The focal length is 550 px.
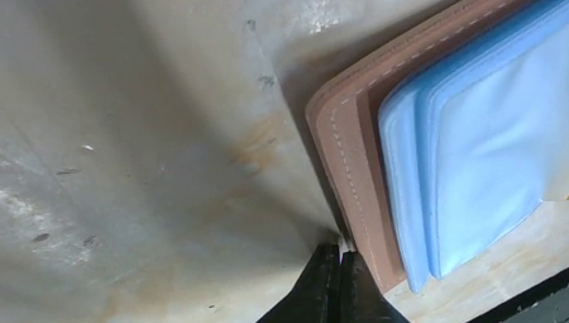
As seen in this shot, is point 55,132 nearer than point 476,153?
Yes

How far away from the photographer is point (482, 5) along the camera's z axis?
0.308ft

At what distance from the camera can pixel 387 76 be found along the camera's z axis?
0.316ft

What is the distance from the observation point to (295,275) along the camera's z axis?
0.151 meters

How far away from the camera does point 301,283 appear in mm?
113

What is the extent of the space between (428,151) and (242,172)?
38 millimetres

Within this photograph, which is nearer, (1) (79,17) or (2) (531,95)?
(1) (79,17)

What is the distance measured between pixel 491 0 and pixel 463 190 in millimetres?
51

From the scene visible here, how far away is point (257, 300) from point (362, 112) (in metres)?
0.075

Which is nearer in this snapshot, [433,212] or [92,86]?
[92,86]

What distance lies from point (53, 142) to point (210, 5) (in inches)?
1.22

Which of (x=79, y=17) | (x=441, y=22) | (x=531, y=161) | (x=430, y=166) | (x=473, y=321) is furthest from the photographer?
(x=473, y=321)

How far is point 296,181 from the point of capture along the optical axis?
11.7cm

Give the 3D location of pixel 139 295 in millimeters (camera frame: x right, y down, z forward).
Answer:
(-32, 30, 125)

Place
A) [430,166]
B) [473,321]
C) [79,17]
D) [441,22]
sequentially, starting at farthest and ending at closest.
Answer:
[473,321] > [430,166] > [441,22] > [79,17]

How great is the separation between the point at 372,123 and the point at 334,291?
0.113 feet

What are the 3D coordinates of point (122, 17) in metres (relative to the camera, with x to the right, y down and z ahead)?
(-0.021, -0.018, 0.074)

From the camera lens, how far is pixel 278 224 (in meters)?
0.127

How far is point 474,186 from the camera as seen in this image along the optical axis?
0.431 feet

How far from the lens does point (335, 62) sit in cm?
9.5

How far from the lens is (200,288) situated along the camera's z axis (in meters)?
0.134

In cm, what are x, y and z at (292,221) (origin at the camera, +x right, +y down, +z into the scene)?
(0.2, 1.4, 12.8)

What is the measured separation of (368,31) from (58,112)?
5.0 cm
